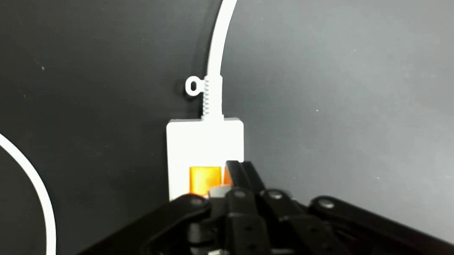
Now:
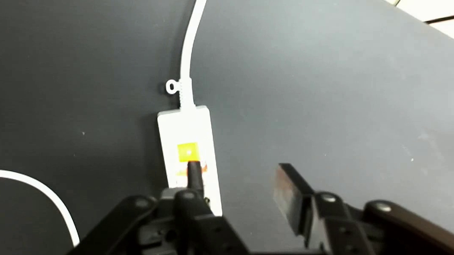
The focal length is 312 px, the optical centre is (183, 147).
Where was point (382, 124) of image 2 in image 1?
out of view
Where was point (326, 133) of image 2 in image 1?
[386, 141]
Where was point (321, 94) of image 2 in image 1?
[390, 82]
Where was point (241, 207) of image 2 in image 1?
hidden
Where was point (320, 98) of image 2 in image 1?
[388, 88]
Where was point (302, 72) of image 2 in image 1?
[368, 43]
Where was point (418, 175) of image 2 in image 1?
out of view
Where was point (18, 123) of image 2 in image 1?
out of view
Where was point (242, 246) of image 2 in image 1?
on the gripper
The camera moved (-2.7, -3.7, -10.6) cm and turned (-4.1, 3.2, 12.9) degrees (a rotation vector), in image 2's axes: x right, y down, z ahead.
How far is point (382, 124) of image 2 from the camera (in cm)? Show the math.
Match in image 1: out of view, so can't triangulate
Depth ≈ 34.4 cm
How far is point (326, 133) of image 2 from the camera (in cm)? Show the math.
Match in image 1: (386, 141)
Lens distortion: small
Corrected for the turn = (386, 141) rotated by (4.1, -3.2, -12.9) degrees = (355, 77)
Disparity in y = 77 − 133 = -56 px
Pixels from centre = 77 − 147 = -70 px
Depth = (focal length × move down − pixels from centre × move ahead) / disparity = (312 × (-3.7) − (-70) × (-10.6)) / (-56) = (-1154.4 − 742) / (-56) = -1896.4 / (-56) = 33.9 cm
